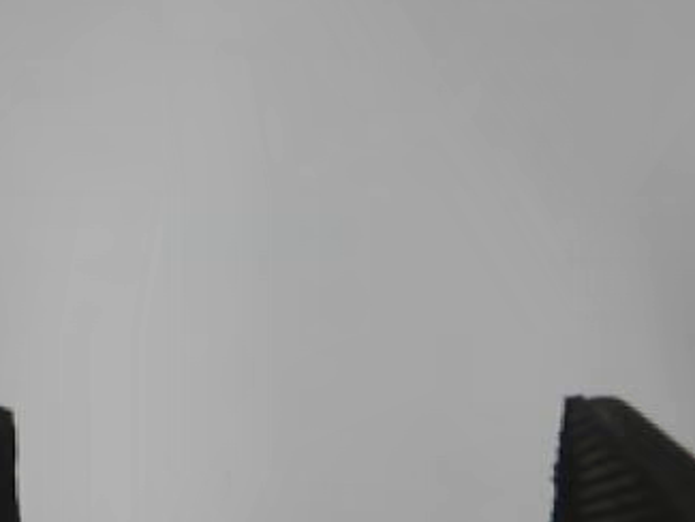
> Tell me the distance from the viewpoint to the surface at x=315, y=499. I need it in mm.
The surface at x=315, y=499 sits about 370 millimetres away.
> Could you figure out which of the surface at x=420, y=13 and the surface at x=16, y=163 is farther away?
The surface at x=420, y=13, it's more distant.
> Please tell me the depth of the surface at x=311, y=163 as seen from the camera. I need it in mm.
Close to 461 millimetres.
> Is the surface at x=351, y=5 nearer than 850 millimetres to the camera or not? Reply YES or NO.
YES
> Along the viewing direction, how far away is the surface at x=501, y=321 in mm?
Maybe 424 millimetres.
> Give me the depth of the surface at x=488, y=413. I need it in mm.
About 398 millimetres from the camera.
